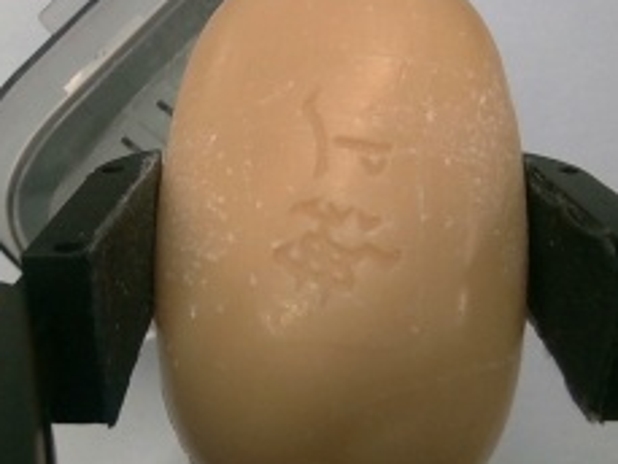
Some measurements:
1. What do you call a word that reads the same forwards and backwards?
A palindrome
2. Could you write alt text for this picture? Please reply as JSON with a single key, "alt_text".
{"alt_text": "A smooth, tan, oval bar with worn engraved markings between two black gripper jaws, with part of a clear plastic container behind it."}
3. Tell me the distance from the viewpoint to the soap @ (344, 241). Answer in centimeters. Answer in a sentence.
The depth is 8.2 cm.
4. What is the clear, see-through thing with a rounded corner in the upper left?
It looks like part of a transparent plastic container, with slots visible in it.
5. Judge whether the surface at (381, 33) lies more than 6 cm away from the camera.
Yes.
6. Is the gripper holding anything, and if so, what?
Yes, it appears to be holding a tan, oval bar that looks like soap between its two black jaws.
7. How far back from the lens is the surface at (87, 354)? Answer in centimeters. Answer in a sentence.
It's roughly 7.6 cm from the lens.
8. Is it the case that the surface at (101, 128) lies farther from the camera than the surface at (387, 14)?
Yes.
